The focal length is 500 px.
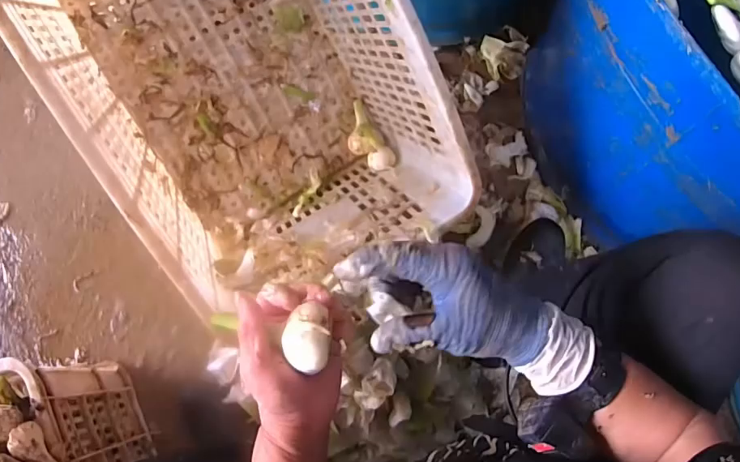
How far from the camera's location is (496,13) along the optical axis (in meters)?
0.804

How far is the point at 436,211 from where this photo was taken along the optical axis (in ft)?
1.936

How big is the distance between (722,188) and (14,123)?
1.146 meters

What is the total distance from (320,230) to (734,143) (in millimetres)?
514

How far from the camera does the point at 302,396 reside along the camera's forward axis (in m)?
0.341

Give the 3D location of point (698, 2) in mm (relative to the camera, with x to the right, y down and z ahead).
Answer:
(374, -245, 415)

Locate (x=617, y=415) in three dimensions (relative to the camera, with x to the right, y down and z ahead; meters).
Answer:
(0.193, 0.135, 0.325)

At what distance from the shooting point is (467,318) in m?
0.313

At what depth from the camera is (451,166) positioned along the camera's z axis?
23.03 inches

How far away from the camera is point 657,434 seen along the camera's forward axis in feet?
1.041

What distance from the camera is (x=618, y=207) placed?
640mm

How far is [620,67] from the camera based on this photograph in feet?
1.608

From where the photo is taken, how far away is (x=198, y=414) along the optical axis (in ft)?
2.318

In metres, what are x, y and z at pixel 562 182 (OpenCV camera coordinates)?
(0.310, -0.076, 0.752)

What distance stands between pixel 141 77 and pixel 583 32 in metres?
0.588

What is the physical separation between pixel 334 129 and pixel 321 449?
0.514 metres
